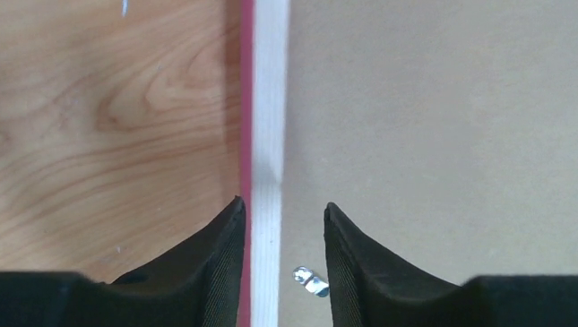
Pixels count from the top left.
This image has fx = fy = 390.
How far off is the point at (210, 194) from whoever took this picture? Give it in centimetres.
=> 18.1 cm or so.
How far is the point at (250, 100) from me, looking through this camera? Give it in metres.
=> It's 0.169 m away.
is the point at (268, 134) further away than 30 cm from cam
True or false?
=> False
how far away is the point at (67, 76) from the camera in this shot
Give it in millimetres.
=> Maybe 144 mm.
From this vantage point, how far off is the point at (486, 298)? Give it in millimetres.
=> Depth: 34 mm.
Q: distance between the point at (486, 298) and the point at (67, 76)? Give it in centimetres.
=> Looks like 15.6 cm.
